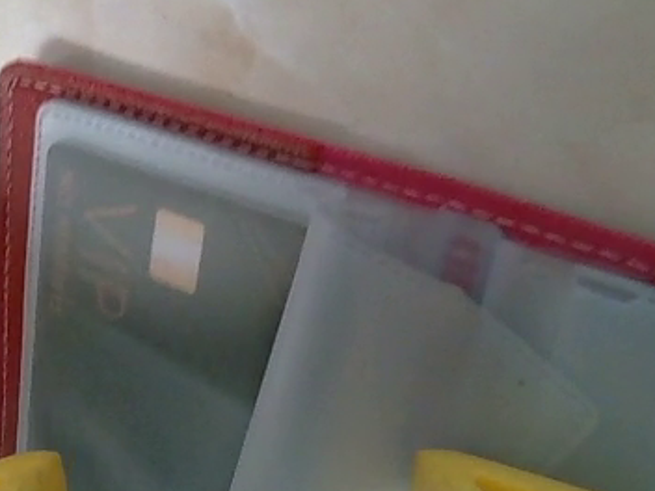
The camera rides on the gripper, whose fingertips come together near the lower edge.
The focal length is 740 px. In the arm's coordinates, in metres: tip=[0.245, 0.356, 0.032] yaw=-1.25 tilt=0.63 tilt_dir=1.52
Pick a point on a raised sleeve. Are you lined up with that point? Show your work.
Raised sleeve: pixel (382, 445)
Going straight down, the gripper lands at: (287, 442)
Offset right in the image ≈ 0.013 m
Offset up in the image ≈ 0.002 m
Image right, in the arm's axes = (cos(yaw), sin(yaw)) = (cos(-1.25), sin(-1.25)) = (0.315, -0.949)
Image up, in the arm's axes = (-sin(yaw), cos(yaw)) = (0.949, 0.315)
Move = offset right × image right + offset up × image up = 0.013 × (0.315, -0.949) + 0.002 × (0.949, 0.315) = (0.006, -0.012) m
Goal = tip + move = (0.245, 0.356) + (0.006, -0.012) = (0.251, 0.344) m
Length of the move = √(0.006² + (-0.012)²) = 0.013 m
Lined up (within 0.02 m)? 0.013 < 0.02, so yes
